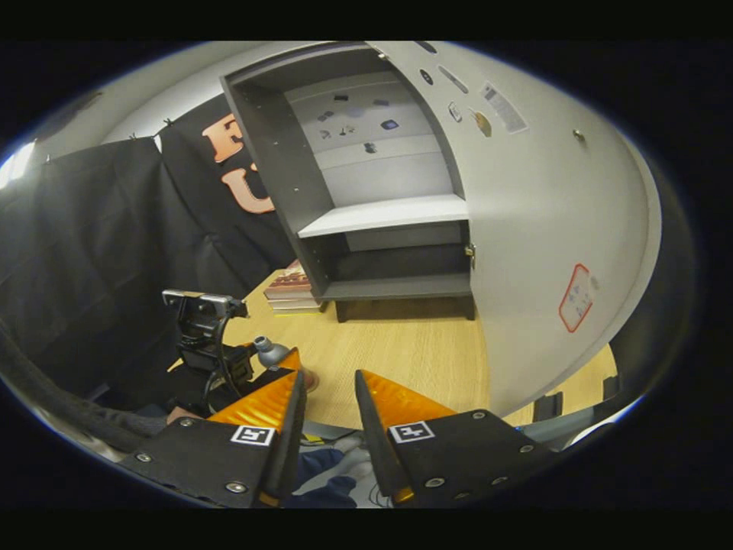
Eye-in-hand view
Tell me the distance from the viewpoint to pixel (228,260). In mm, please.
1177 mm
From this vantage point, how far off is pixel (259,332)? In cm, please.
75.6 cm
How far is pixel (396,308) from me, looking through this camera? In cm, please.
73.6 cm
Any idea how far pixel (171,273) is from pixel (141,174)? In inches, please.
26.5 in
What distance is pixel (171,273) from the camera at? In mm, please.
1029 mm
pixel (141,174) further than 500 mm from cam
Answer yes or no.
yes
